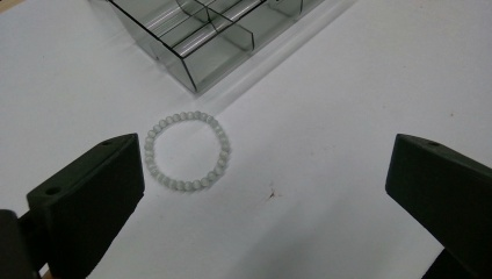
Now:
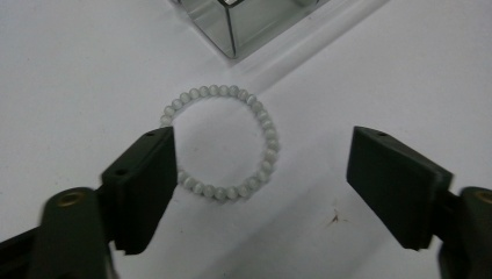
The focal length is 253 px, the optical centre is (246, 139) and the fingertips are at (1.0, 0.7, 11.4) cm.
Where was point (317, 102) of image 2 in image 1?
[258, 115]
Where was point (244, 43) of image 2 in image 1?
[200, 81]
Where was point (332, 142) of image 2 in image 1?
[270, 142]
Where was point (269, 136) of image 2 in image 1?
[223, 142]
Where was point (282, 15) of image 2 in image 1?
[230, 59]
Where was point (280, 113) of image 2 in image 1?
[231, 126]
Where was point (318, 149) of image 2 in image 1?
[259, 147]
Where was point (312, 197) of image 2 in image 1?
[255, 181]
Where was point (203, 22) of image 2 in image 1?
[175, 70]
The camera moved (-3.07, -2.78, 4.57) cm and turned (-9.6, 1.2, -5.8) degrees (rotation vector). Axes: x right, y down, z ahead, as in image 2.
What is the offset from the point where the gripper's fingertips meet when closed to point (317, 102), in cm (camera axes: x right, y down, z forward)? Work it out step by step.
Match in image 1: (258, 115)
Lens distortion: small
Without the rotation = (258, 115) rotated by (9.6, -1.2, 5.8) degrees = (258, 72)
Disparity in x = 258 - 317 = -59 px
Pixels from centre = 258 - 246 = 12 px
Depth = (focal length × move right - pixels from centre × move ahead) / disparity = (253 × (-3.07) - 12 × 4.57) / (-59) = (-776.71 - 54.84) / (-59) = -831.55 / (-59) = 14.1 cm
Right of the camera = (x - centre x) × depth / focal length = (317 - 246) × 14.1 / 253 = 4.0 cm
Down from the camera = (y - centre y) × depth / focal length = (102 - 139) × 14.1 / 253 = -2.1 cm
Offset = (right, down, depth) - fingertips = (4.0, -2.1, 14.1) - (1.0, 0.7, 11.4) = (3.0, -2.8, 2.7) cm
Would the fingertips close on that exact spot? no
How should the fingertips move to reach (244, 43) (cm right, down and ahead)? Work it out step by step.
Match in image 1: (200, 81)
Lens distortion: small
Without the rotation = (200, 81) rotated by (9.6, -1.2, 5.8) degrees = (200, 29)
Disparity in x = 200 - 244 = -44 px
Pixels from centre = 200 - 246 = -46 px
Depth = (focal length × move right - pixels from centre × move ahead) / disparity = (253 × (-3.07) - (-46) × 4.57) / (-44) = (-776.71 - (-210.22)) / (-44) = -566.49 / (-44) = 12.9 cm
Right of the camera = (x - centre x) × depth / focal length = (244 - 246) × 12.9 / 253 = -0.1 cm
Down from the camera = (y - centre y) × depth / focal length = (43 - 139) × 12.9 / 253 = -4.9 cm
Offset = (right, down, depth) - fingertips = (-0.1, -4.9, 12.9) - (1.0, 0.7, 11.4) = (-1.1, -5.6, 1.5) cm
Would the fingertips close on that exact spot? no
